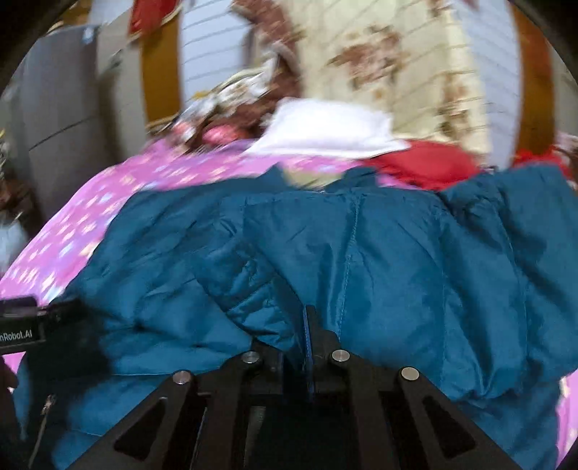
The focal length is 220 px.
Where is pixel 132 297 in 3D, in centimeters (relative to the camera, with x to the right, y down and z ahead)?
(-13.3, 3.5, 15.1)

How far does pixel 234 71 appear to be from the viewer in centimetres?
79.0

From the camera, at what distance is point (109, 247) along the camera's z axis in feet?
0.64

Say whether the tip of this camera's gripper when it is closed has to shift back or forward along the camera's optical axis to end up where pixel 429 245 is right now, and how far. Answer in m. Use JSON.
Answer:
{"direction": "forward", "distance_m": 0.037}

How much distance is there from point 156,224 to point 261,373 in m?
0.22

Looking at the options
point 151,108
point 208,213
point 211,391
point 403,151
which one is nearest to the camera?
point 211,391

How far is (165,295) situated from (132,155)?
1687mm

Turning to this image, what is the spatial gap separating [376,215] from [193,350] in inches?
7.15

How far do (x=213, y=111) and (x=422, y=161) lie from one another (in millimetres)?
758

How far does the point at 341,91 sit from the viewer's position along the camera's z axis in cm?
66.5

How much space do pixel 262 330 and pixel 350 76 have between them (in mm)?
902

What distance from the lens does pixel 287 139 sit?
0.56m

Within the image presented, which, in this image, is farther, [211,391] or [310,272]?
[310,272]

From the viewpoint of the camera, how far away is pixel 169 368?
115 millimetres

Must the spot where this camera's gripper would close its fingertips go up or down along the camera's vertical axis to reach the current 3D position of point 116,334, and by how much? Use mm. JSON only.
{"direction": "down", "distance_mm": 27}

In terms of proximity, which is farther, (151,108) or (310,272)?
(151,108)

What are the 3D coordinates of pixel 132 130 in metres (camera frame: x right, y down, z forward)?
(-1.108, -0.874, 1.070)

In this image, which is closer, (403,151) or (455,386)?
(455,386)

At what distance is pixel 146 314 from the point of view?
5.58 inches

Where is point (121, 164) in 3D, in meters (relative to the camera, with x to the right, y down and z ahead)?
(-0.603, -0.324, 0.572)

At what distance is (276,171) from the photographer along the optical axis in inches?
14.08

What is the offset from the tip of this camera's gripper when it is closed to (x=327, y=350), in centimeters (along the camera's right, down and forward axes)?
(1.3, 0.1, -4.6)

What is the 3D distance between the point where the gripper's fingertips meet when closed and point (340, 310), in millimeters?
34

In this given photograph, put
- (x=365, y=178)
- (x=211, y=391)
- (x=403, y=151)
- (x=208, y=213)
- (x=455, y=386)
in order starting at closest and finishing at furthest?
(x=211, y=391), (x=455, y=386), (x=208, y=213), (x=365, y=178), (x=403, y=151)

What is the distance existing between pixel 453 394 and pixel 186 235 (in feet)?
0.86

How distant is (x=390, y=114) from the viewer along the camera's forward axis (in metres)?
0.69

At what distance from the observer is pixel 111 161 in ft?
3.44
